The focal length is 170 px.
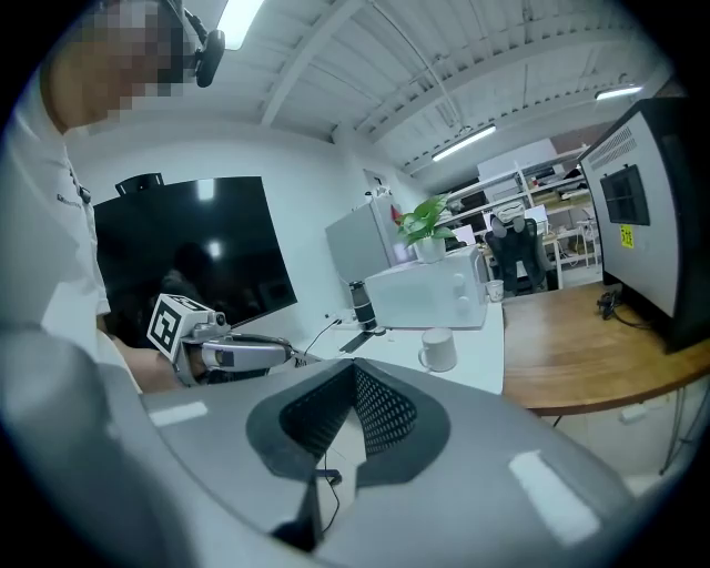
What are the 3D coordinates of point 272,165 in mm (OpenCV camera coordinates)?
(-739, -1002, 1214)

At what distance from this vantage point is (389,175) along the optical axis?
220.3 cm

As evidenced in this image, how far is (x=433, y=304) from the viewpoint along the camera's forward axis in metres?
0.57

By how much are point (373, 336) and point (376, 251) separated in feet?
2.10

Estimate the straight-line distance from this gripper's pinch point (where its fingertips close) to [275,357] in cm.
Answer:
12.0

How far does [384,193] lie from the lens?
1.94 metres

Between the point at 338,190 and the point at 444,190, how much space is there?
3.45 meters

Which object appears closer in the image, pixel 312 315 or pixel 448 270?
pixel 448 270

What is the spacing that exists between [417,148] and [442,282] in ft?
11.12

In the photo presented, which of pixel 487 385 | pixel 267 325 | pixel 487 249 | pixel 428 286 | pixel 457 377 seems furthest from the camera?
pixel 487 249

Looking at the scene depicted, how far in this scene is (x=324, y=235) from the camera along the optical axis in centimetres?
147.4

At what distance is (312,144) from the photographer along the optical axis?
1.57m

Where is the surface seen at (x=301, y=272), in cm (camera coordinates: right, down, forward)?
(-43.4, -5.9, 127.4)

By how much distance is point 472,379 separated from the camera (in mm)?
307

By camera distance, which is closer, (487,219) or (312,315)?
(312,315)

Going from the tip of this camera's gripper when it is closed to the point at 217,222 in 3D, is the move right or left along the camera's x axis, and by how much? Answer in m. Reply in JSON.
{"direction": "left", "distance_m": 0.602}

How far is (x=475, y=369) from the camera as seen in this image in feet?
1.08

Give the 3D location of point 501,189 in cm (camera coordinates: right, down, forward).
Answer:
(317.0, -198.0, 269.8)

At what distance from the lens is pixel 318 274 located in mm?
1378

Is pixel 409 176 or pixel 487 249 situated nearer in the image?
pixel 487 249

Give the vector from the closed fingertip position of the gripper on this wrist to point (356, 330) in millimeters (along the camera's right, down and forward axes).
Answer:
(8, 212, 753)

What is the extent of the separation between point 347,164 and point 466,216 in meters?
2.43

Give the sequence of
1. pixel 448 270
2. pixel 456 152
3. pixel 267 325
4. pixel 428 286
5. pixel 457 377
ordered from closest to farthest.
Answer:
pixel 457 377 → pixel 448 270 → pixel 428 286 → pixel 267 325 → pixel 456 152

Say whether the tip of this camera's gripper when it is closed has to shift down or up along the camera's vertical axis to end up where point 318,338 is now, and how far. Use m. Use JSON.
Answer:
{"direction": "down", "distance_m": 0.283}

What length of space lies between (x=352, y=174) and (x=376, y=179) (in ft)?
1.05

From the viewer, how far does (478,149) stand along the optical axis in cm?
245.3

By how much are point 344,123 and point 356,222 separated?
68.59 inches
